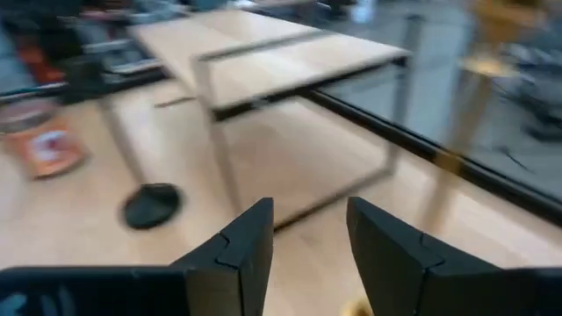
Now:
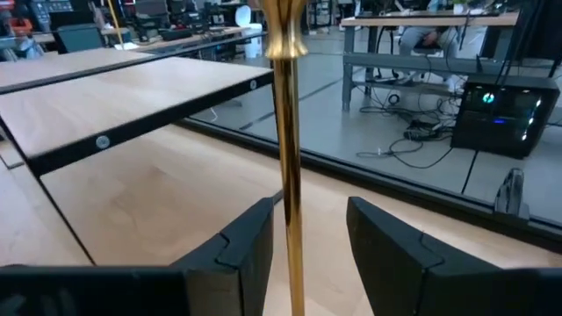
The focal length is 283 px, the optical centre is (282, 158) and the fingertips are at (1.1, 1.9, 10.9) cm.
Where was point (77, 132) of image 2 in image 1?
[242, 92]
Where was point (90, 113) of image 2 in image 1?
[250, 77]
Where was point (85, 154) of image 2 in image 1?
[242, 110]
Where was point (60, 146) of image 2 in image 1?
[235, 103]
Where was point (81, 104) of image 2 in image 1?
[243, 69]
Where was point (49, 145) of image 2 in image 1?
[226, 100]
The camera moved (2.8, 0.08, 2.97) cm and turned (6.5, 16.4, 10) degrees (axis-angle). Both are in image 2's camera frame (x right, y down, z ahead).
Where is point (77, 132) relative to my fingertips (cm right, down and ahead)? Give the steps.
In image 1: (242, 92)
Lens distortion: small
Without the rotation = (242, 92) rotated by (-6.5, -16.4, -10) degrees = (146, 137)
Shift in x = 146 - 77 = 69 px
Pixels from centre = 146 - 282 = -136 px
Depth = (focal length × move right - pixels from centre × move ahead) / shift = (283 × 2.8 - (-136) × 2.97) / 69 = (792.4 - (-403.92)) / 69 = 1196.32 / 69 = 17.3 cm
Right of the camera = (x - centre x) × depth / focal length = (77 - 282) × 17.3 / 283 = -12.5 cm
Down from the camera = (y - centre y) × depth / focal length = (132 - 158) × 17.3 / 283 = -1.6 cm
Offset = (right, down, depth) - fingertips = (-12.5, -1.6, 17.3) - (1.1, 1.9, 10.9) = (-13.6, -3.5, 6.4) cm
Between the fingers? no
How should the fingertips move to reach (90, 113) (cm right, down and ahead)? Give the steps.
In image 1: (250, 77)
Lens distortion: small
Without the rotation = (250, 77) rotated by (-6.5, -16.4, -10) degrees = (153, 120)
Shift in x = 153 - 90 = 63 px
Pixels from centre = 153 - 282 = -129 px
Depth = (focal length × move right - pixels from centre × move ahead) / shift = (283 × 2.8 - (-129) × 2.97) / 63 = (792.4 - (-383.13)) / 63 = 1175.53 / 63 = 18.7 cm
Right of the camera = (x - centre x) × depth / focal length = (90 - 282) × 18.7 / 283 = -12.7 cm
Down from the camera = (y - centre y) × depth / focal length = (113 - 158) × 18.7 / 283 = -3.0 cm
Offset = (right, down, depth) - fingertips = (-12.7, -3.0, 18.7) - (1.1, 1.9, 10.9) = (-13.8, -4.9, 7.8) cm
Between the fingers? no
